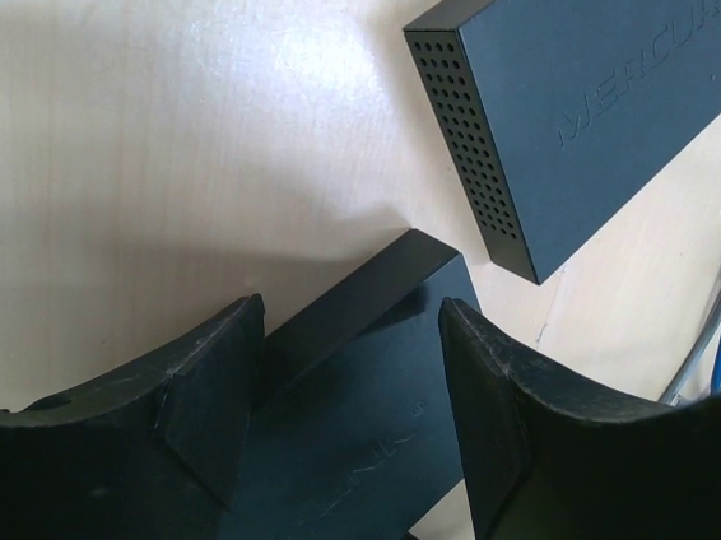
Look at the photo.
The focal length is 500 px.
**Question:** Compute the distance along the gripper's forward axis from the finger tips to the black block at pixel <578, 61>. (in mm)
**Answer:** 59 millimetres

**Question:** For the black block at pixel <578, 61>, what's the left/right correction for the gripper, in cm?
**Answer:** right: 7.0 centimetres

